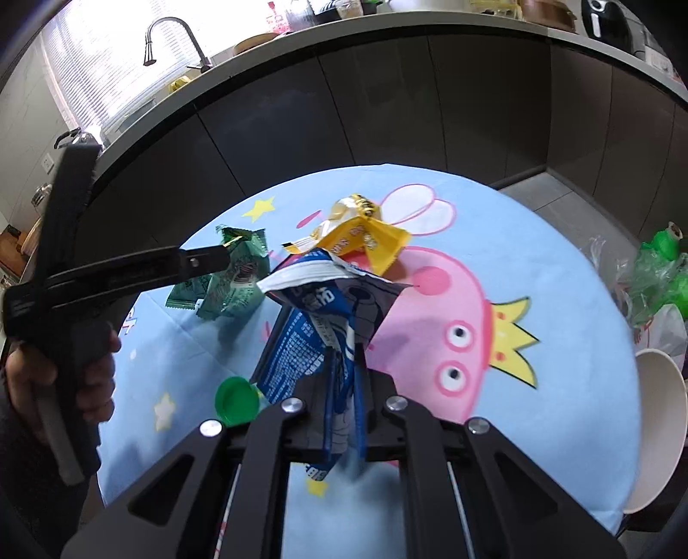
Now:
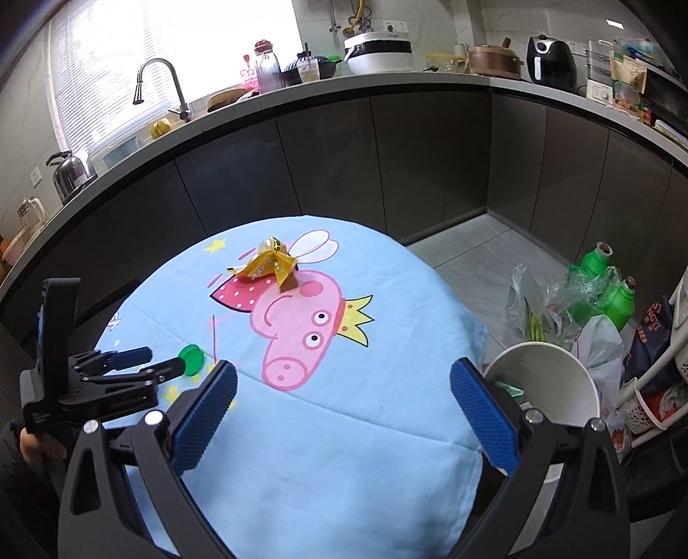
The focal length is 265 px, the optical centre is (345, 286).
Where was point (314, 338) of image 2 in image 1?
[454, 374]
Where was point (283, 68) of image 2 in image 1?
[317, 10]
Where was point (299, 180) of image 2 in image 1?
[351, 127]
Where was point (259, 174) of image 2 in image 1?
[304, 122]
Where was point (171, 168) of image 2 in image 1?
[195, 123]
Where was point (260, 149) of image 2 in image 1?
[303, 93]
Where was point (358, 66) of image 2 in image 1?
[404, 6]
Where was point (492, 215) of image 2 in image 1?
[553, 174]
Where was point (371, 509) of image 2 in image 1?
out of view
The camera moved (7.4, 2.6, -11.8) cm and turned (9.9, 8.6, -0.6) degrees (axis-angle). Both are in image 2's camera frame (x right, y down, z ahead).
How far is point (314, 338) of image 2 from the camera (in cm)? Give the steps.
In image 1: (454, 374)
Lens distortion: too large to triangulate
Depth by eye ≈ 25.5 cm
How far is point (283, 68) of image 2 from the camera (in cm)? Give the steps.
In image 1: (317, 10)
Lens distortion: too large to triangulate
Depth by eye ≈ 80.4 cm
